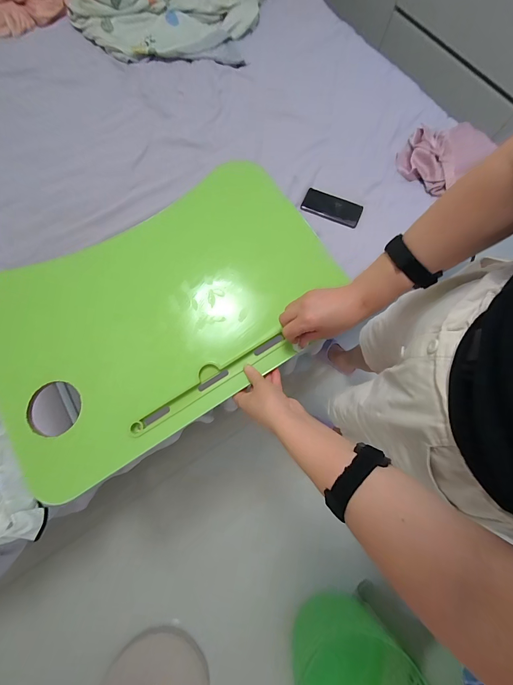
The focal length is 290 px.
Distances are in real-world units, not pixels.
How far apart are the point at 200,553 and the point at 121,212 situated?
4.078ft

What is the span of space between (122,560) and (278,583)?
1.966 ft

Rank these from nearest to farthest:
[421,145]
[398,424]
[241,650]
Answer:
[398,424] → [421,145] → [241,650]

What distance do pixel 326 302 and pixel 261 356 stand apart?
144 mm

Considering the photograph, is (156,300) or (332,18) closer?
(156,300)

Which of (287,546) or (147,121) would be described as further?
(287,546)

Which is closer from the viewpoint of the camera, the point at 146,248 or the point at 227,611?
the point at 146,248

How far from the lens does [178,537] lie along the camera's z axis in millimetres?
1200

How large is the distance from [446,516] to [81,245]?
0.887m

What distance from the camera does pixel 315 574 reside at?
1.284 m

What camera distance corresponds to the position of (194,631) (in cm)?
108.3

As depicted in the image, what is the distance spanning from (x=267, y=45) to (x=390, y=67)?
423 millimetres

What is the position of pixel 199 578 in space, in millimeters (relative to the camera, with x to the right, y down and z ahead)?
(-212, 844, 1165)

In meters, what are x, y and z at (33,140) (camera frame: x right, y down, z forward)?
(-0.670, -0.613, 0.803)

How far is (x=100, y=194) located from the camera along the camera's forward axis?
0.775m

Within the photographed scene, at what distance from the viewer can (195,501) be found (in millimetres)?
1269

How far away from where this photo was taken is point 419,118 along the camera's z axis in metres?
0.888

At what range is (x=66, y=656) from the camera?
928mm

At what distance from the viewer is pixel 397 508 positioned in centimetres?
27.8

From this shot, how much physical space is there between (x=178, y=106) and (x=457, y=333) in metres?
0.994

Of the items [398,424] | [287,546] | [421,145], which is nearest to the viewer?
[398,424]

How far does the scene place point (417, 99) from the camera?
35.05 inches

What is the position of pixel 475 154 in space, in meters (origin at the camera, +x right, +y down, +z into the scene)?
(0.616, -0.537, 0.786)
